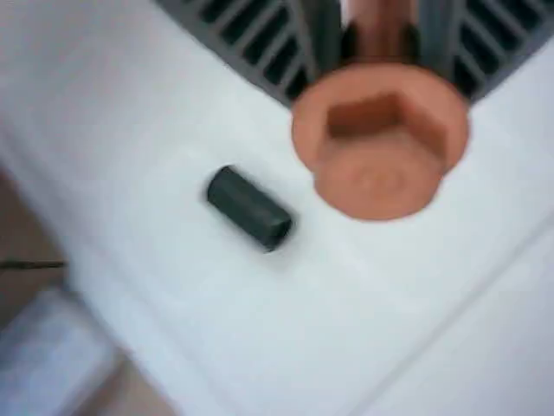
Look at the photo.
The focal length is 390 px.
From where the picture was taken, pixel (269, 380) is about 30.1 cm away.
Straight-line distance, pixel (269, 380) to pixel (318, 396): 4.2 cm.
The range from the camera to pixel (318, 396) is 30.8 cm.
